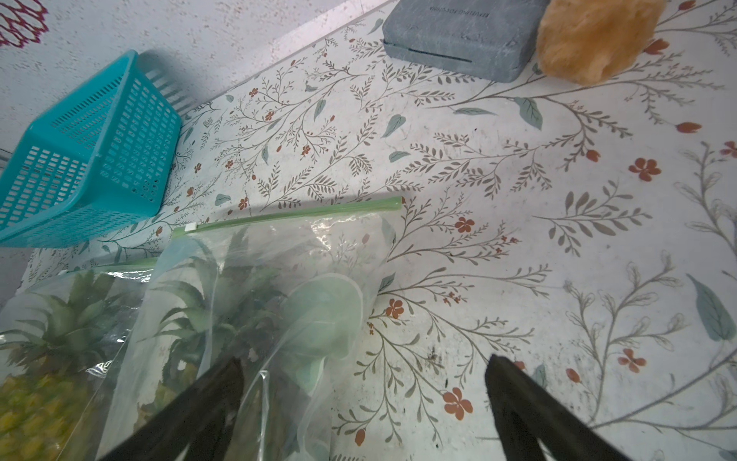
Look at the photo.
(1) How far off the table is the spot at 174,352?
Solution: Its height is 8.9 centimetres.
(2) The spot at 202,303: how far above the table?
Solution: It's 7.7 centimetres up.
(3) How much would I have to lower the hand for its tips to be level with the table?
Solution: I'd estimate 12.7 centimetres.
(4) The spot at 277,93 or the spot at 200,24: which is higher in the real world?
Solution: It's the spot at 200,24.
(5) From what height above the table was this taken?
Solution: The camera is at 22.6 centimetres.
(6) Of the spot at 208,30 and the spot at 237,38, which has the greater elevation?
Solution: It's the spot at 208,30.
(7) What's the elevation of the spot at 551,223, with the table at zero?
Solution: Its height is 0.0 centimetres.
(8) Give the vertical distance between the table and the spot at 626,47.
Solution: Its height is 6.3 centimetres.
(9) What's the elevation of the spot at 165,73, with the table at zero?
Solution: It's 5.1 centimetres up.
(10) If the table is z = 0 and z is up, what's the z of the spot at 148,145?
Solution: It's 4.8 centimetres up.
